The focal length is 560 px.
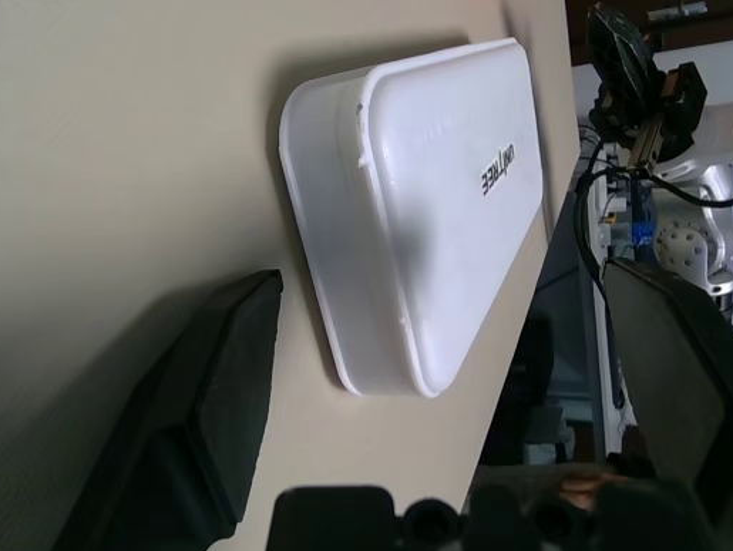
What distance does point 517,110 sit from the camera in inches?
9.75

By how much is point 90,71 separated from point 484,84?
0.14 m

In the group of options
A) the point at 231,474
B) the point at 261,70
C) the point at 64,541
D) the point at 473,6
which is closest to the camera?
the point at 64,541

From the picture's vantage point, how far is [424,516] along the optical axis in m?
0.07

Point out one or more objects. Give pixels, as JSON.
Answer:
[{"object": "pencil case", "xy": [429, 205]}]

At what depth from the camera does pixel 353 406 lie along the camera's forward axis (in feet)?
0.57

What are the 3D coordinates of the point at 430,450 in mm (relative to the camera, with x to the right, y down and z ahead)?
(27, 72, 230)

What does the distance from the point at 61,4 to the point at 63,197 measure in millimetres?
31

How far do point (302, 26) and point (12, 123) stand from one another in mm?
88

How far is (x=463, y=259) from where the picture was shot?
176mm

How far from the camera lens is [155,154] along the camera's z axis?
0.11m

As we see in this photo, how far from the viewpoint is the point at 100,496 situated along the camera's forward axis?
6.9cm

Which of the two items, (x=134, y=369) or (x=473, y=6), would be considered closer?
(x=134, y=369)

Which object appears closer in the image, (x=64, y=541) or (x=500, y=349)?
(x=64, y=541)

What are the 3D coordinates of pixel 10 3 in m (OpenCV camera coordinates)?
(-0.052, -0.040, 0.084)

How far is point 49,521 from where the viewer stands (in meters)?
0.09

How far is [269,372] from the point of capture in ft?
0.38
